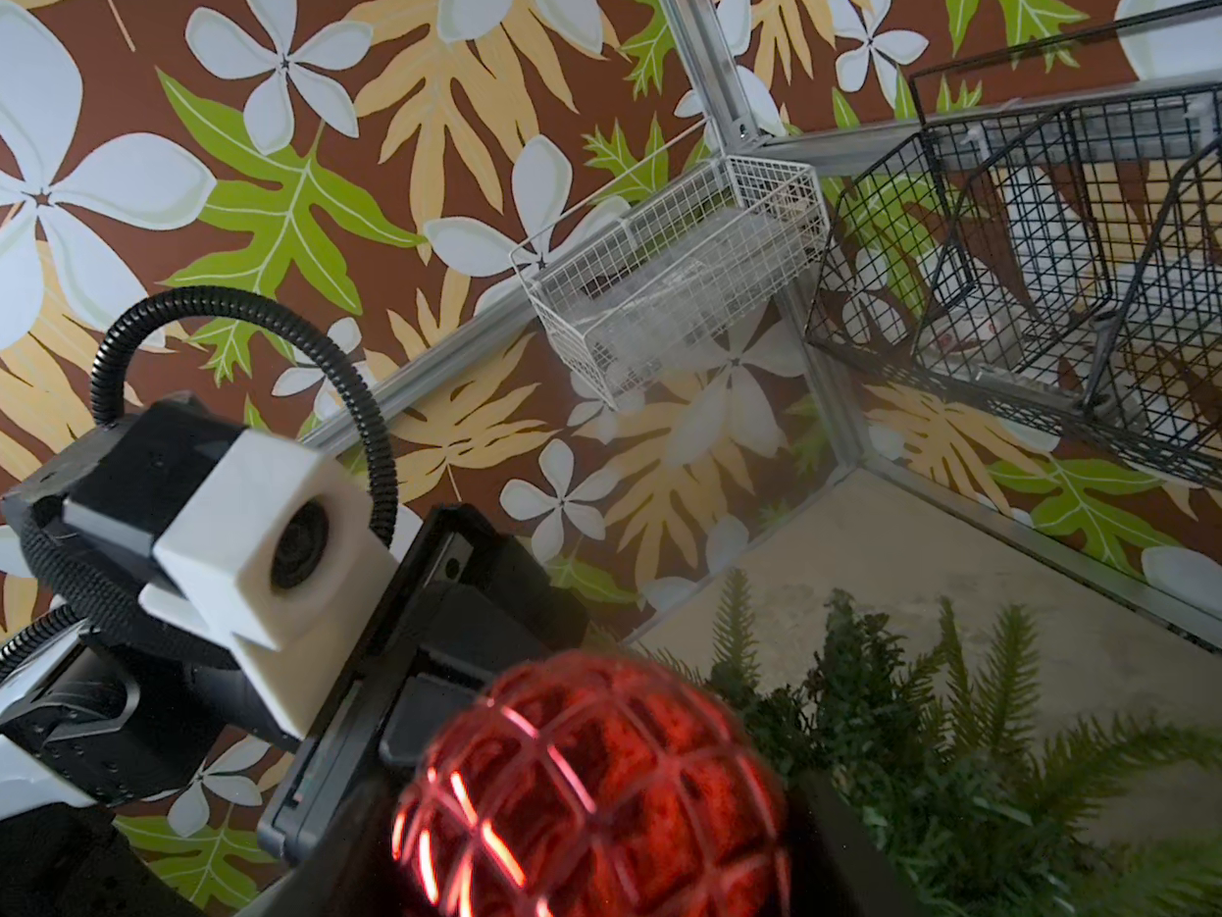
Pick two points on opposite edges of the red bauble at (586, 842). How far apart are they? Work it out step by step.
Real size ≈ 4.5 cm
Opposite edges: (391, 842), (783, 842)
Size in pixels = 783 - 391 = 392 px
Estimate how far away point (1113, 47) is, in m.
0.366
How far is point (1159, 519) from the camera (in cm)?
53.6
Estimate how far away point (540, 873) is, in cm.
6.7
